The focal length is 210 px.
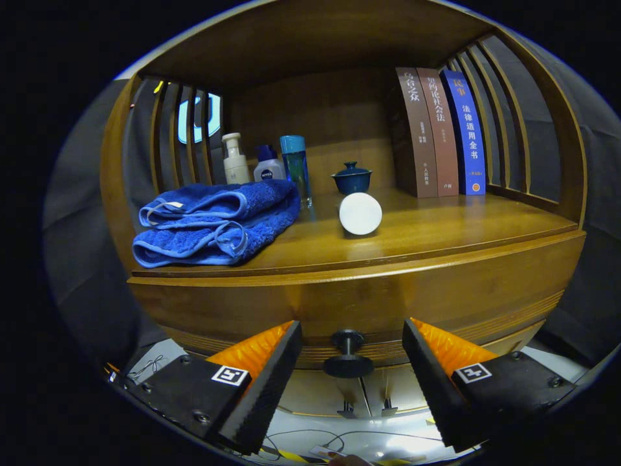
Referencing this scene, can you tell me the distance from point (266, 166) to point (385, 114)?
28.8 centimetres

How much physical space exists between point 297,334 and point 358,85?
1.754 ft

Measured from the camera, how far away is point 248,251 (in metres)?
0.169

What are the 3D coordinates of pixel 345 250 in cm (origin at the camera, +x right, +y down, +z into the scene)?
(2.6, 1.5, 15.7)

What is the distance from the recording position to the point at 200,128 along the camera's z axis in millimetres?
348

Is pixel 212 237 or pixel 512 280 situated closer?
pixel 512 280

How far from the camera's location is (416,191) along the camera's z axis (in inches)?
11.50

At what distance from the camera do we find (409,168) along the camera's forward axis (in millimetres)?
309

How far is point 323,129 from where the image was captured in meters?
0.425

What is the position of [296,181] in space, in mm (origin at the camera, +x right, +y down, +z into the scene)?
(-25, -97, 342)

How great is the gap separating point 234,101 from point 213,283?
533 millimetres

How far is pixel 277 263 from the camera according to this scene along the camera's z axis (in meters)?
0.158

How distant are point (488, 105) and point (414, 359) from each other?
0.423 m

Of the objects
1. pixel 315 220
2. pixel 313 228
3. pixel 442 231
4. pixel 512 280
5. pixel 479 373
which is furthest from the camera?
pixel 315 220

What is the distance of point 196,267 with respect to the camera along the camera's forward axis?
17.5 cm

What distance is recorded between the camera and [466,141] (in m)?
0.230

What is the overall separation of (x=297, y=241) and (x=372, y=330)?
10.9 cm

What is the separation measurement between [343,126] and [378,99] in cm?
11.2

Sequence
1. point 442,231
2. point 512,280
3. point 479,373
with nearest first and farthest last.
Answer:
point 479,373 → point 512,280 → point 442,231

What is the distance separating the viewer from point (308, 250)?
0.171 metres

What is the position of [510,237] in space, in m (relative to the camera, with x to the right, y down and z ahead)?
(0.158, 0.002, 0.113)

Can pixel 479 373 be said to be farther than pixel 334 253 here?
No
